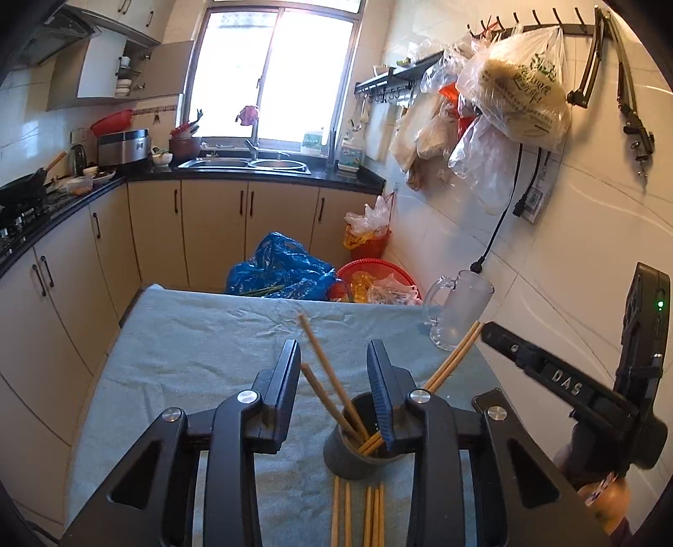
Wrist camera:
How far back from the lens is pixel (355, 201)? Reply in plain English.
136.3 centimetres from the camera.
How far back from the lens is the dark perforated cup at (346, 457)? Reply in plain English.
21.6 centimetres from the camera.
How far back from the lens is the cloth-covered table at (189, 345)? Reply in plain English.
36.5 centimetres from the camera.
How far back from the lens is pixel (454, 92)? Reply in plain English.
54.5 centimetres from the camera.
How far back from the lens is pixel (383, 189)? Reply in plain English.
132.9 centimetres from the camera.
